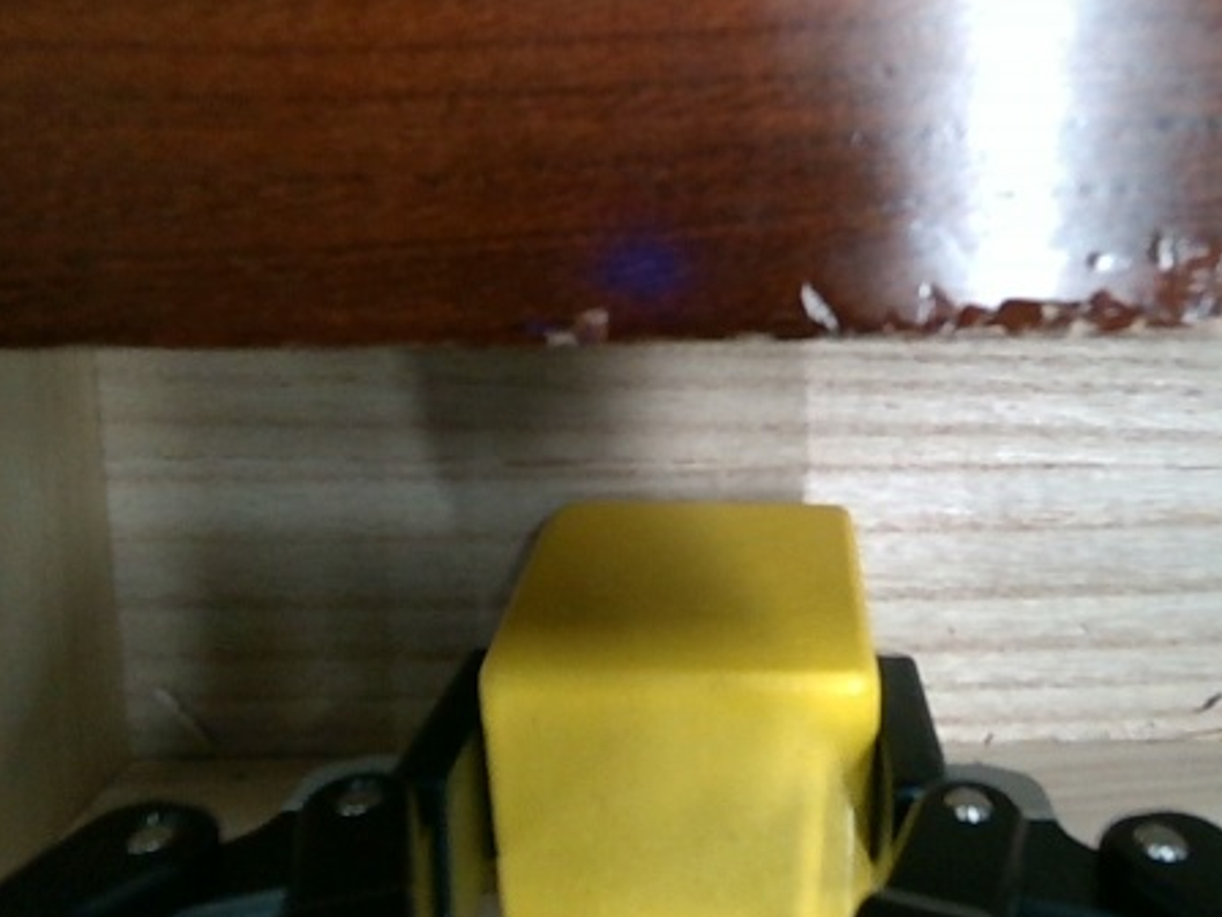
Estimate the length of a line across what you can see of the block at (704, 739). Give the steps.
True size ≈ 5.0 cm
Edge pixels: (486, 739), (874, 739)
Size in pixels = 874 - 486 = 388 px
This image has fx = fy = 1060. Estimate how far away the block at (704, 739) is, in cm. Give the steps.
Distance = focal length * true size / size in pixels = 1060 * 5.0 / 388 = 13.7 cm
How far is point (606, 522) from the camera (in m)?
0.172
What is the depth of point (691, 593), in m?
0.152
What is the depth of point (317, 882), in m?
0.101
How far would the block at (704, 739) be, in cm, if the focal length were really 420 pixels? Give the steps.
Distance = focal length * true size / size in pixels = 420 * 5.0 / 388 = 5.4 cm
